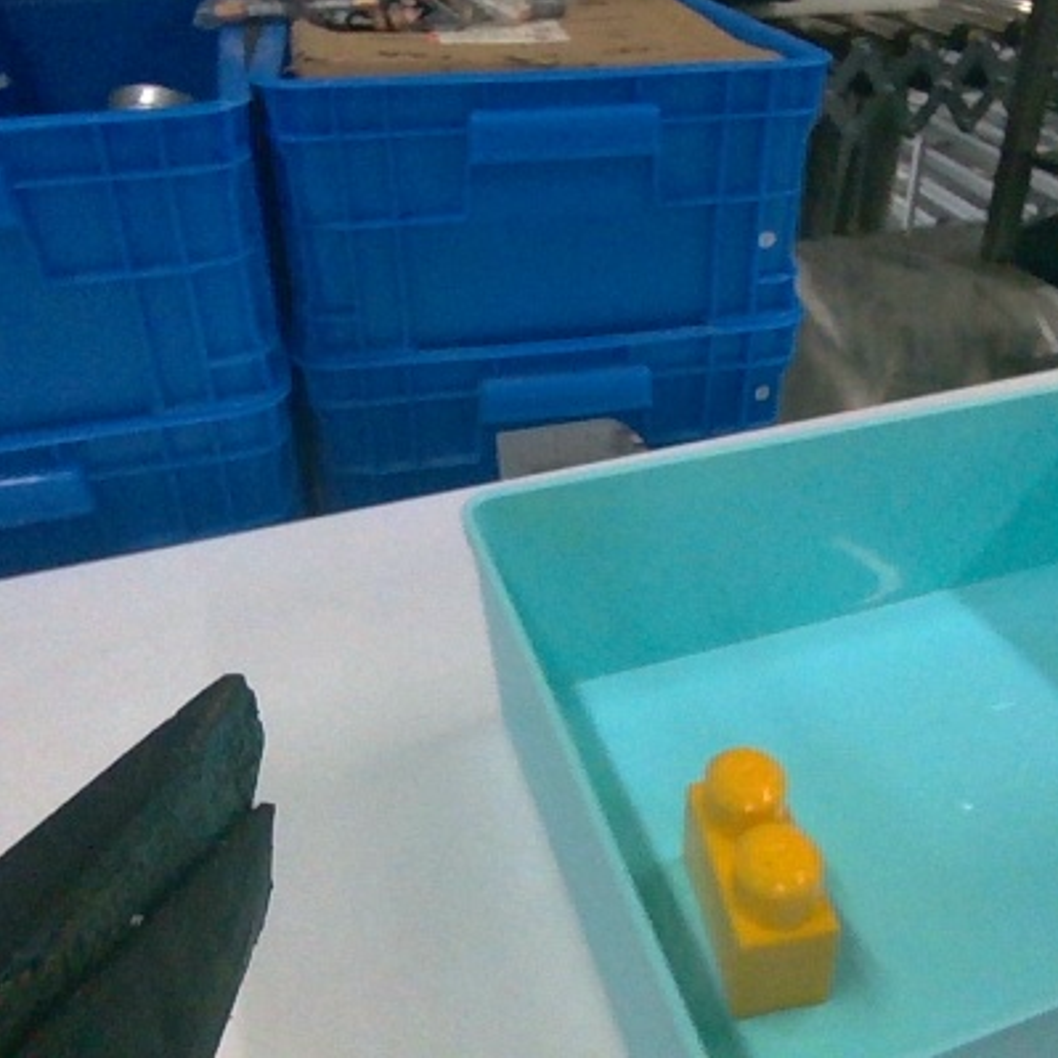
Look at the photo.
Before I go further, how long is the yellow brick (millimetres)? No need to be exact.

76

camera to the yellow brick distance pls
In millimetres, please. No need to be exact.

300

